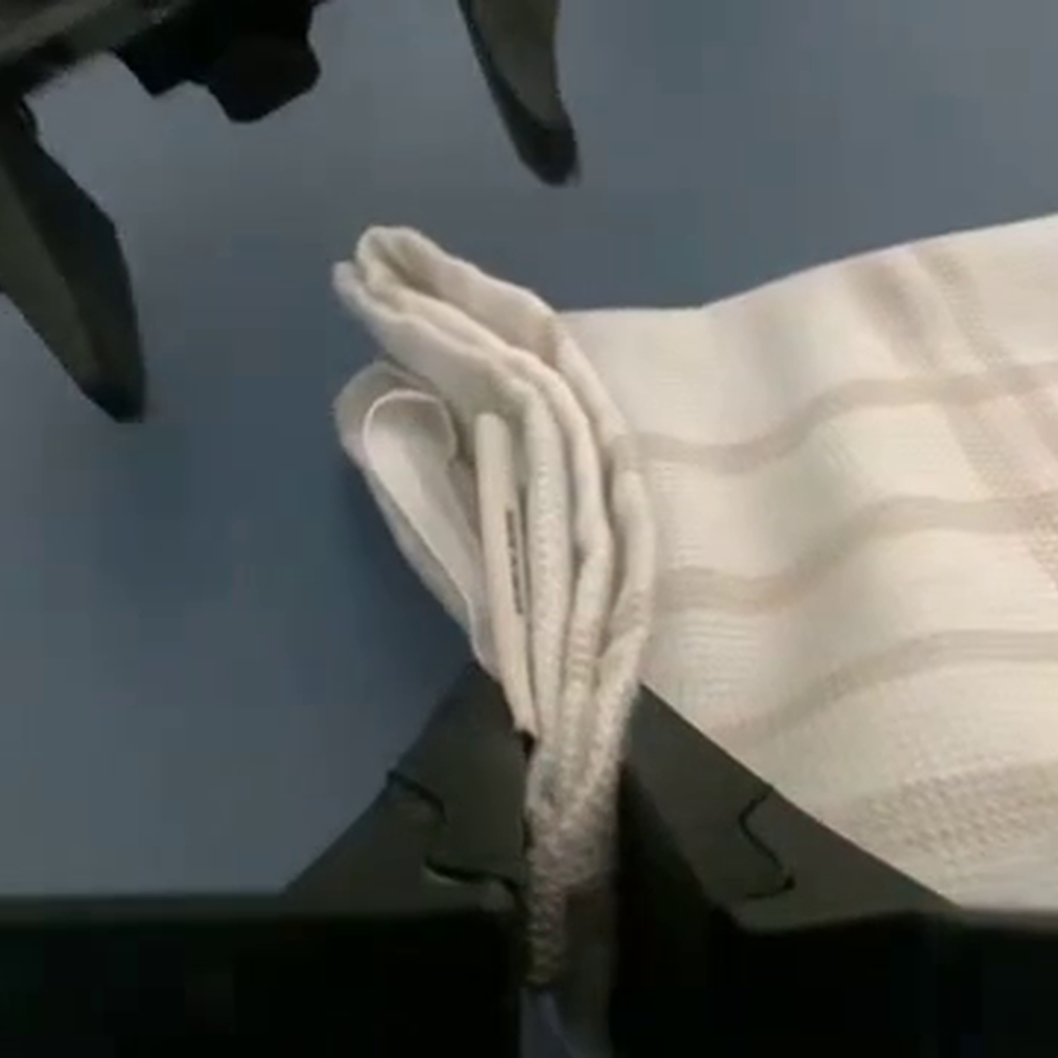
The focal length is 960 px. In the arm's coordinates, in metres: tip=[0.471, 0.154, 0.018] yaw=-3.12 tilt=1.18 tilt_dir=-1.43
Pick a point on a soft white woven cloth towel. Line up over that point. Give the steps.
Soft white woven cloth towel: pixel (1012, 454)
Spot straight below the gripper: (560, 695)
Error right in the picture ~ 0.072 m
Error up in the picture ~ 0.053 m
Picture right, in the arm's axes = (cos(yaw), sin(yaw)) = (cos(-3.12), sin(-3.12)) = (-1.000, -0.022)
Picture up, in the arm's axes = (-sin(yaw), cos(yaw)) = (0.022, -1.000)
Move = error right * picture right + error up * picture up = 0.072 * (-1.000, -0.022) + 0.053 * (0.022, -1.000) = (-0.071, -0.055) m
Goal = tip + move = (0.471, 0.154) + (-0.071, -0.055) = (0.400, 0.099) m
Length of the move = sqrt((-0.071)**2 + (-0.055)**2) = 0.090 m
Lined up before the move (within 0.02 m)? 0.090 >= 0.02, so no
